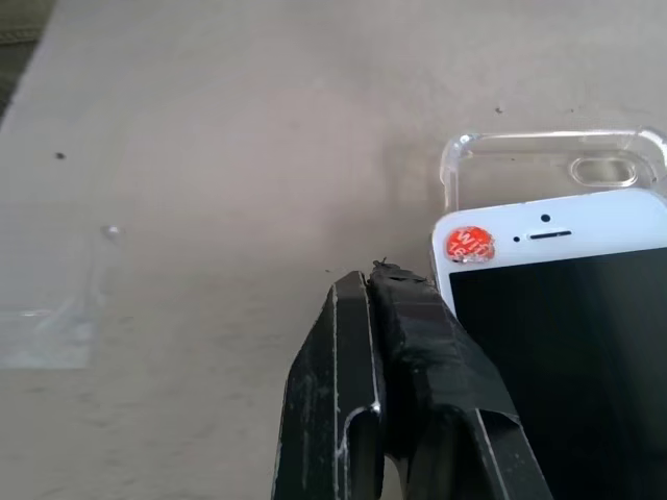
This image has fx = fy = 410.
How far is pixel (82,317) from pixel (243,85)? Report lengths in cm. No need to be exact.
9cm

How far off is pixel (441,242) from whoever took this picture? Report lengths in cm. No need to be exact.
11cm

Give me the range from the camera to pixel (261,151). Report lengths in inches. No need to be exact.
5in

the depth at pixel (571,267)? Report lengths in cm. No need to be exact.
10cm

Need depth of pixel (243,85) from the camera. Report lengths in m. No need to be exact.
0.15m

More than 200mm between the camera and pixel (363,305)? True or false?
False

